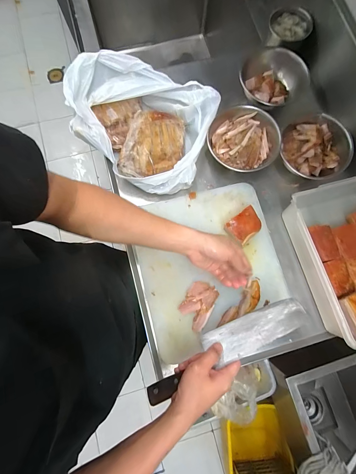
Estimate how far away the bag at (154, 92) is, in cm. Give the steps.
Edges: (63, 84), (205, 141)
Actual size: about 38.7 cm
Size in the image = sqrt((205 - 63)^2 + (141 - 84)^2) = 153 px
Focal length: about 240 px
Depth = focal length * actual size / size in the image = 240 * 38.7 / 153 = 60.7 cm
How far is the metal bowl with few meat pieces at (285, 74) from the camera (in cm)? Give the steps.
Edges: (239, 78), (310, 78)
Actual size: about 20.1 cm
Size in the image = 310 - 239 = 71 px
Depth = focal length * actual size / size in the image = 240 * 20.1 / 71 = 67.9 cm
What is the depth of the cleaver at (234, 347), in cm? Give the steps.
Edges: (146, 389), (303, 308)
Actual size: about 33.4 cm
Size in the image = sqrt((303 - 146)^2 + (389 - 308)^2) = 177 px
Depth = focal length * actual size / size in the image = 240 * 33.4 / 177 = 45.3 cm
